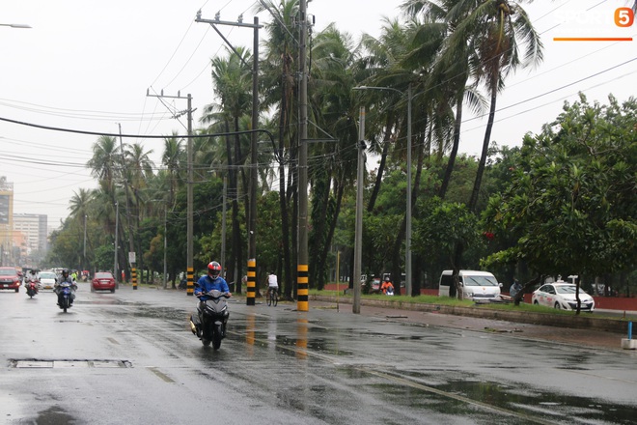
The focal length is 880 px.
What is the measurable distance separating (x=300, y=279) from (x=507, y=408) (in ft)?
85.7

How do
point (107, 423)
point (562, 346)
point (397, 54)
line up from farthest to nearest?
1. point (397, 54)
2. point (562, 346)
3. point (107, 423)

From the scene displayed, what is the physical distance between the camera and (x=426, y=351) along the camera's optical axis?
18.2 m

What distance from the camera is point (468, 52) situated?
132 feet

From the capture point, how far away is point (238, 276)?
64.4 meters

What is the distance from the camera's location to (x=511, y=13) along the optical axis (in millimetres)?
38594

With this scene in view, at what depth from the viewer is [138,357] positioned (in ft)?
50.7

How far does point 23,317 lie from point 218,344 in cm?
1320

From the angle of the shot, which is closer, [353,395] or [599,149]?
[353,395]

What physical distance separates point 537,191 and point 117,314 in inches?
585

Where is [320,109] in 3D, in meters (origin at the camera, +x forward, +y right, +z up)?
(55.75, 0.15, 6.50)

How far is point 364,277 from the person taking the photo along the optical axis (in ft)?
222

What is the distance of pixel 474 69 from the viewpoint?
4000 centimetres

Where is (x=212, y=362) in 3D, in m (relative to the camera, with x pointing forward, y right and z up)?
(14.73, -1.77, -2.51)

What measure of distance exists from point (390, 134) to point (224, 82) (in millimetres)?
15163

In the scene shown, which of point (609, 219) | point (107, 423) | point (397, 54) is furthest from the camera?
point (397, 54)

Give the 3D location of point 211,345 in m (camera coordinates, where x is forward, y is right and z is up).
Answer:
(18.25, -2.21, -2.75)

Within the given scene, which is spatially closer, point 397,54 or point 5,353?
point 5,353

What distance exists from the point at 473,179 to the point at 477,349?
5001 centimetres

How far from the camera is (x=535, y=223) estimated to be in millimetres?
27125

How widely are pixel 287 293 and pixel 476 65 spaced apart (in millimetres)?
19017

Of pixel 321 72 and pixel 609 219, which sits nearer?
pixel 609 219

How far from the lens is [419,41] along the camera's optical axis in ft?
139
